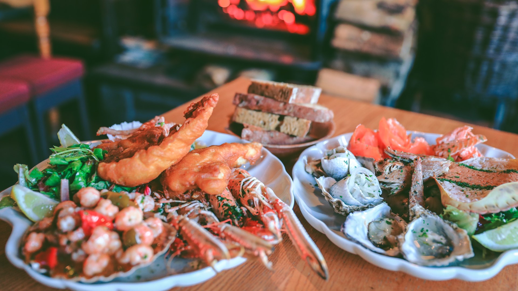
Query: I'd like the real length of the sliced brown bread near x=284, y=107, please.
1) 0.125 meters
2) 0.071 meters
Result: 1) 0.125 meters
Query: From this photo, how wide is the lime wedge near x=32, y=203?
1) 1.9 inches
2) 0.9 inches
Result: 2) 0.9 inches
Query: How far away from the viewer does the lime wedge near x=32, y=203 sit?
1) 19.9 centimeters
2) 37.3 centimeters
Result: 2) 37.3 centimeters
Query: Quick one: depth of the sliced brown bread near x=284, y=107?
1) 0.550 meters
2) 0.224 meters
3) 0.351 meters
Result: 1) 0.550 meters
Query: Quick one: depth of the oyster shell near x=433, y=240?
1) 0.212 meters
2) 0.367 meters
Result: 2) 0.367 meters
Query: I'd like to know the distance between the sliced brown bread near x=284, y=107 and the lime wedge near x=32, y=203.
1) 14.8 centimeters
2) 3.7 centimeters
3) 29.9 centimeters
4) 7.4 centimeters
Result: 3) 29.9 centimeters
